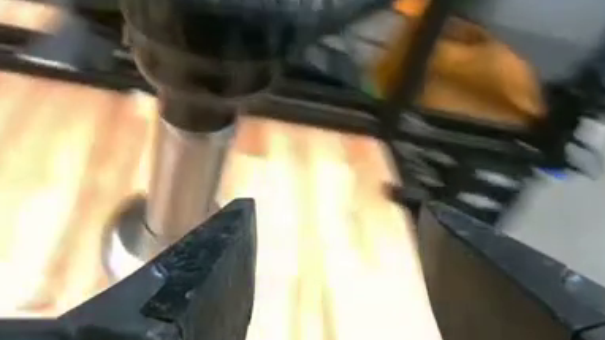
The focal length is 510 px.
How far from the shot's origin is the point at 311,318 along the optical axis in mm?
447

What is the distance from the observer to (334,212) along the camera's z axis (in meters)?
0.559

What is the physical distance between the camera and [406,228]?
0.573m

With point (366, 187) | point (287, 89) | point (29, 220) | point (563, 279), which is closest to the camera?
point (563, 279)

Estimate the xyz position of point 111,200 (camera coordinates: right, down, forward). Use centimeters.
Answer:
(-18.2, 2.8, 48.0)

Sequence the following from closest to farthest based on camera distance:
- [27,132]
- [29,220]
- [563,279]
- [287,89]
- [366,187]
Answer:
1. [563,279]
2. [29,220]
3. [27,132]
4. [366,187]
5. [287,89]

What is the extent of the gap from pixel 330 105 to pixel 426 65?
0.151m

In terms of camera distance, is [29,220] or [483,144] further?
[483,144]

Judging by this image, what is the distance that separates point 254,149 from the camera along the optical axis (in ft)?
1.970

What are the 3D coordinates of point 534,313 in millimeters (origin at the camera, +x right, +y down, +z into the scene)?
(28, 17, 64)

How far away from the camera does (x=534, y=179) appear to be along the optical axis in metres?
0.761

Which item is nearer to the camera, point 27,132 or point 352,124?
point 27,132

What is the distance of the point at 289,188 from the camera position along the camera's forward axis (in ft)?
1.860

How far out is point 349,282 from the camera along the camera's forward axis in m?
0.490

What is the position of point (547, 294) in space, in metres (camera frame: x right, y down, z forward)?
(0.031, 0.016, 0.067)

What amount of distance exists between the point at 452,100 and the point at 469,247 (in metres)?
1.104

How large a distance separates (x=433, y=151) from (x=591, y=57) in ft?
0.746

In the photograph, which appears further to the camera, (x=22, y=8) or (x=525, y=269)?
(x=22, y=8)

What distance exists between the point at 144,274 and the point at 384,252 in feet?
1.574

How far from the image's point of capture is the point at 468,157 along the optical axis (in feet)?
2.380

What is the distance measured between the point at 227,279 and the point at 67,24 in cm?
67.3

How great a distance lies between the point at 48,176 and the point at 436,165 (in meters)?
0.498

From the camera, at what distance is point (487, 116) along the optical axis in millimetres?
1102
